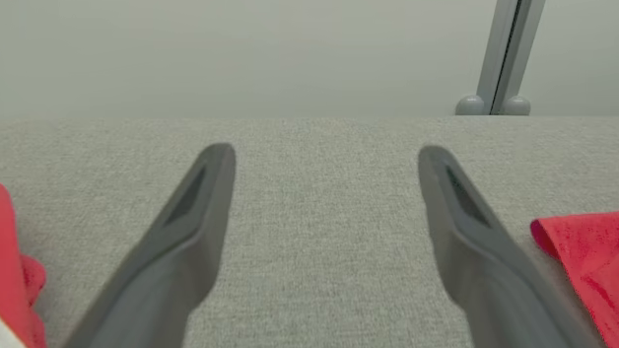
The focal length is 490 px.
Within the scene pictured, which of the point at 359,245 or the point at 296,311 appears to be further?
the point at 359,245

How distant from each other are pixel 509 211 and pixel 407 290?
89 mm

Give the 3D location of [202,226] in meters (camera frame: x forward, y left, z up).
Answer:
(0.084, 0.018, -0.009)

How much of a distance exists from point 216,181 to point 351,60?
60.1cm

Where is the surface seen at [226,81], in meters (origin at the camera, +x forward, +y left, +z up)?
(0.686, 0.118, 0.132)

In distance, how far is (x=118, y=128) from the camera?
380 millimetres

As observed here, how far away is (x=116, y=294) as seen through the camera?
2.88 inches

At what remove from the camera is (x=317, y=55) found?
664mm

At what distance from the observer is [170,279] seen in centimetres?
7.7

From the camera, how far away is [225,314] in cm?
22.0

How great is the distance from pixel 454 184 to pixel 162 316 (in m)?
0.056

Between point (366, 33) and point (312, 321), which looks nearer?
point (312, 321)

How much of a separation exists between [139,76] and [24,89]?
165 millimetres

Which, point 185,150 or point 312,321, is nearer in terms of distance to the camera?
point 312,321

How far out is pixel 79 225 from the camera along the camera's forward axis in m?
0.272

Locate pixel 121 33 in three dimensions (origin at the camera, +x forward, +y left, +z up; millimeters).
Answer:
(644, 250, 188)

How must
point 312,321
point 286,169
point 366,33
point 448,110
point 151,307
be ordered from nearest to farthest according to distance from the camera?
point 151,307, point 312,321, point 286,169, point 366,33, point 448,110

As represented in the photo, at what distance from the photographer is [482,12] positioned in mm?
628

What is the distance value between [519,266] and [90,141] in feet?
1.126

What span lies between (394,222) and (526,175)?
107 millimetres

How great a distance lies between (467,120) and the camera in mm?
386

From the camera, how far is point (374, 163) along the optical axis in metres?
0.327

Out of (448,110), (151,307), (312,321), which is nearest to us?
(151,307)
